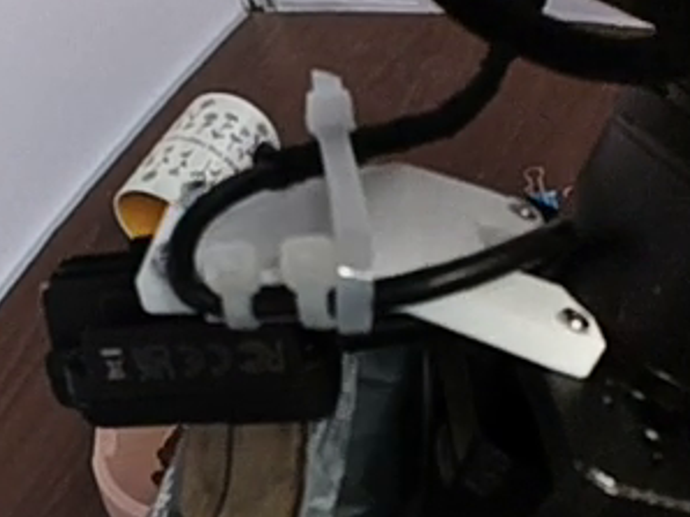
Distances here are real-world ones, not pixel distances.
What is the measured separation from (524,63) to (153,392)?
0.620 meters

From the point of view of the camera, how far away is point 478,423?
127 millimetres

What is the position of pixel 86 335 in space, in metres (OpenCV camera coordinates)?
(-0.043, 0.012, 0.124)

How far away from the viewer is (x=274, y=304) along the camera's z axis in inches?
4.43

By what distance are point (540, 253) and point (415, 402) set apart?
0.042 meters

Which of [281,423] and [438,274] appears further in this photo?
[281,423]

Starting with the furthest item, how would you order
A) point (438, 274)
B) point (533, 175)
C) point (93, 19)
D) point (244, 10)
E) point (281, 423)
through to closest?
point (244, 10) → point (93, 19) → point (533, 175) → point (281, 423) → point (438, 274)

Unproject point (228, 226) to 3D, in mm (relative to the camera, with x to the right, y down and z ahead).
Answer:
(-18, -5, 121)

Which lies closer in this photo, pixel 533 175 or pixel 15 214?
pixel 533 175

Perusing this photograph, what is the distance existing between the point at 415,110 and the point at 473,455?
1.881ft

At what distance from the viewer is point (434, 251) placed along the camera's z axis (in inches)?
4.70

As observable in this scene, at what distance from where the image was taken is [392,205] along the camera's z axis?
0.128 meters

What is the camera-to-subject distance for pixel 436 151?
62.6cm

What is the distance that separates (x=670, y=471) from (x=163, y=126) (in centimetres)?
73.2

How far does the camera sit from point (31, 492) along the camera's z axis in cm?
49.7

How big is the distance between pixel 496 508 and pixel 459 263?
47mm

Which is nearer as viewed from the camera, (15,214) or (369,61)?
(15,214)

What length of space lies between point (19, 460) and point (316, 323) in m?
0.488

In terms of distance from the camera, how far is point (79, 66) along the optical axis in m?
0.732

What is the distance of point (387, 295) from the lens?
11.2cm

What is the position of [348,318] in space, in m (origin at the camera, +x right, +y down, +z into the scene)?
(0.000, 0.009, 0.112)

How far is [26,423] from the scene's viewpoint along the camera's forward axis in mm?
543

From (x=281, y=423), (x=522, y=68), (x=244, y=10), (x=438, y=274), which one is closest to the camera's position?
(x=438, y=274)
